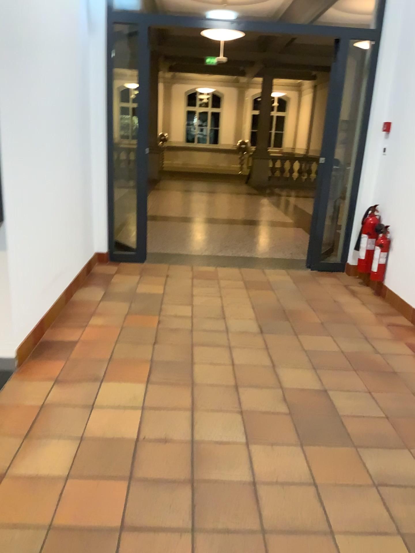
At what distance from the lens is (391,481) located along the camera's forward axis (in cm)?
193

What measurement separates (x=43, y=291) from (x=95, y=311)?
529mm

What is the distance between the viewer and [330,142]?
15.2 feet

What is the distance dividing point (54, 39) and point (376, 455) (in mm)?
3154

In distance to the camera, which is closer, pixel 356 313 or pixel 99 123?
pixel 356 313

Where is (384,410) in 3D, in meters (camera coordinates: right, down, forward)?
(0.94, 0.74, 2.43)

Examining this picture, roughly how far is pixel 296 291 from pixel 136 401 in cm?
227

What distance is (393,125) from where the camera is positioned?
4203 millimetres

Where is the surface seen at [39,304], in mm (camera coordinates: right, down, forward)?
(-1100, 224, 3020)

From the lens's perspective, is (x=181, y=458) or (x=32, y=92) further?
(x=32, y=92)

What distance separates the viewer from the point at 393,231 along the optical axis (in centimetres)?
414

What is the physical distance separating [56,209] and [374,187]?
118 inches

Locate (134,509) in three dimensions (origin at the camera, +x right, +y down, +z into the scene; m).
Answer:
(-0.27, 0.89, 1.70)

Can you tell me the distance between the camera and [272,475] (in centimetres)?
193

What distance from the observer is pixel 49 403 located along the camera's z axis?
232 cm

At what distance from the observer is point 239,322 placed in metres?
3.48

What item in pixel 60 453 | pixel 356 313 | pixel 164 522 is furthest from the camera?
pixel 356 313

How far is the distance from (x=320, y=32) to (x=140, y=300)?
2.98m

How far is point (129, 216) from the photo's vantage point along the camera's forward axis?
193 inches

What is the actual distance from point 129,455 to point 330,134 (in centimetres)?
376

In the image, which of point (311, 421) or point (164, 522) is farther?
point (311, 421)

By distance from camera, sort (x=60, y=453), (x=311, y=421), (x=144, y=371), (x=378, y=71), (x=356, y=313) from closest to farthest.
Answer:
(x=60, y=453)
(x=311, y=421)
(x=144, y=371)
(x=356, y=313)
(x=378, y=71)

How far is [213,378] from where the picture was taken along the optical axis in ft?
8.76
